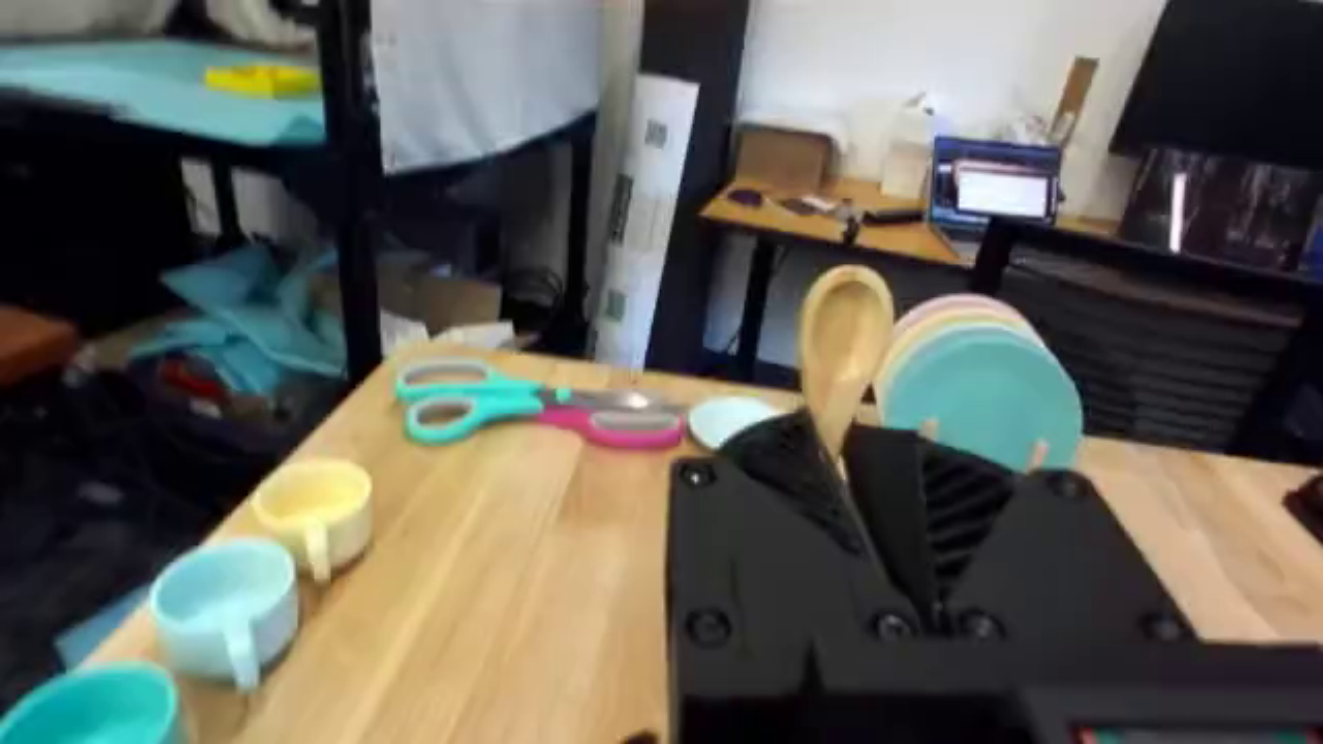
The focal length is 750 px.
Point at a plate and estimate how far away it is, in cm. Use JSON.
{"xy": [980, 381], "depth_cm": 45.5}
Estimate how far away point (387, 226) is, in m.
2.000
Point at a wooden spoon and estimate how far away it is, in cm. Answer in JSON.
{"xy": [848, 313], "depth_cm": 19.3}
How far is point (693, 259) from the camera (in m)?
2.117
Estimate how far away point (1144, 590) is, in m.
0.137
